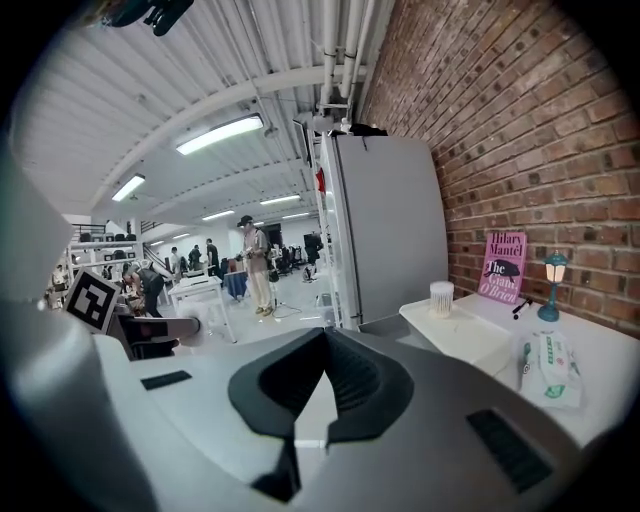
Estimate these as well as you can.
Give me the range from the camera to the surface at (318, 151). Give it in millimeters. The camera is 1140 millimeters from the surface at (318, 151).
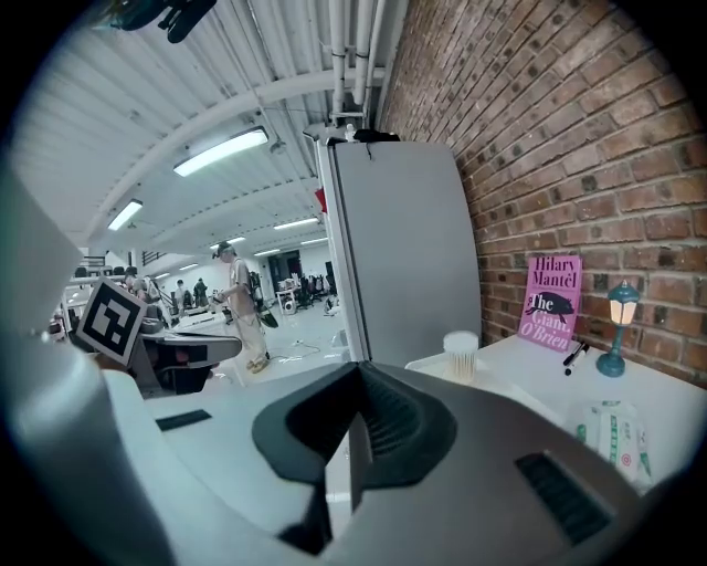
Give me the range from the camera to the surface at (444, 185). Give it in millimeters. The camera is 547 millimeters from the surface at (444, 185).
